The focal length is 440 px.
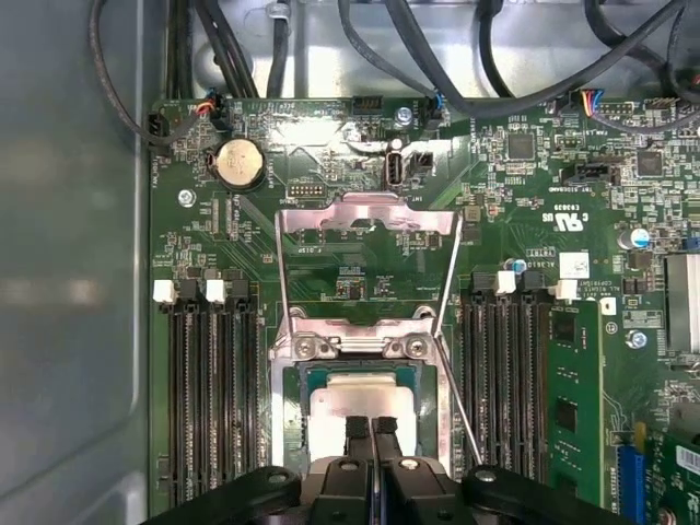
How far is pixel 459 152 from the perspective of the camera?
0.625 feet

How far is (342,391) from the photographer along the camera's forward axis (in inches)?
6.99

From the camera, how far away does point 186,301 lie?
175 mm

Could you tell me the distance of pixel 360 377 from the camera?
179mm

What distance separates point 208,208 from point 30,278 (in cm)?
8.0

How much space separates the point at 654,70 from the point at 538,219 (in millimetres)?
88

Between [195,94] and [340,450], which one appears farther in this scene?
[195,94]

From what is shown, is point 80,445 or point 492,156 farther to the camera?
point 492,156

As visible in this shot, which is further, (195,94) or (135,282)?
(195,94)

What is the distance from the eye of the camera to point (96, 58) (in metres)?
0.148

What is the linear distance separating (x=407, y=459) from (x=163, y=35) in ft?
0.682

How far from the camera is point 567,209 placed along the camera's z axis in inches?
7.48

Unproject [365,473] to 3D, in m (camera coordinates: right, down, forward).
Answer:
(0.005, 0.051, 0.107)

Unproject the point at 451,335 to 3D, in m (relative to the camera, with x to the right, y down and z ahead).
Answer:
(0.044, 0.029, 0.186)

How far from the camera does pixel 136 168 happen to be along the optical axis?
7.08 inches

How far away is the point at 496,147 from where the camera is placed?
0.191 m

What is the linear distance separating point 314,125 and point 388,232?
0.057m

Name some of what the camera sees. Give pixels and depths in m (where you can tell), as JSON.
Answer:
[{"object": "thin metal locking lever", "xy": [456, 393], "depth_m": 0.184}, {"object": "coin battery", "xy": [238, 164], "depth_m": 0.182}, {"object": "cpu cover", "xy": [366, 219]}]
